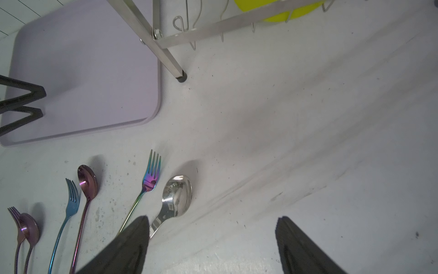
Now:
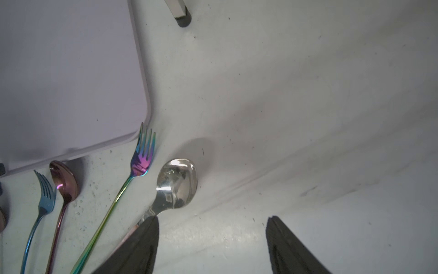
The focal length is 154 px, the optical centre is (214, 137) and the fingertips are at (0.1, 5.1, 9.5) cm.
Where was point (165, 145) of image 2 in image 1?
[168, 166]
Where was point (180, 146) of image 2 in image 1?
[179, 167]
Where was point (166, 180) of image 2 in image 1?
[169, 192]
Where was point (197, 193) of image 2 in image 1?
[193, 203]
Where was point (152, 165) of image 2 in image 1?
[158, 182]
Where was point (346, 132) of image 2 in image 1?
[299, 149]
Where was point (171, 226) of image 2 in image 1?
[173, 232]
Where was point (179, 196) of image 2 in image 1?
[179, 206]
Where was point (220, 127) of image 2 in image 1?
[209, 150]
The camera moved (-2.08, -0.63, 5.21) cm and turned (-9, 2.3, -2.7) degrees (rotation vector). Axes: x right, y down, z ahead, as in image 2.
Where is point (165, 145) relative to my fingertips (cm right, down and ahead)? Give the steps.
Same point in image 1: (168, 166)
Lens distortion: small
Corrected for the turn = (168, 166) rotated by (9, -2.3, 2.7) degrees = (161, 139)
Parallax in y = 139 - 145 = -6 px, too small to triangulate
Depth by eye ≈ 16.2 cm
Right of the camera = (x - centre x) * depth / focal length = (165 - 214) * 16.2 / 154 = -5.2 cm
Down from the camera = (y - centre y) * depth / focal length = (145 - 137) * 16.2 / 154 = 0.8 cm
Offset = (right, down, depth) - fingertips = (-5.2, 0.8, 16.2) - (0.1, 5.1, 9.5) = (-5.3, -4.3, 6.7) cm
If I closed now, would that point be between the fingertips? no
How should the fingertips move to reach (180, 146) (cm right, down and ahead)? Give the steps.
Same point in image 1: (179, 167)
Lens distortion: small
Corrected for the turn = (179, 167) rotated by (9, -2.3, 2.7) degrees = (172, 141)
Parallax in x = 172 - 180 = -8 px, too small to triangulate
Depth by eye ≈ 15.9 cm
Right of the camera = (x - centre x) * depth / focal length = (180 - 214) * 15.9 / 154 = -3.5 cm
Down from the camera = (y - centre y) * depth / focal length = (146 - 137) * 15.9 / 154 = 0.9 cm
Offset = (right, down, depth) - fingertips = (-3.5, 0.9, 15.9) - (0.1, 5.1, 9.5) = (-3.6, -4.2, 6.4) cm
If I closed now, would that point be between the fingertips? no
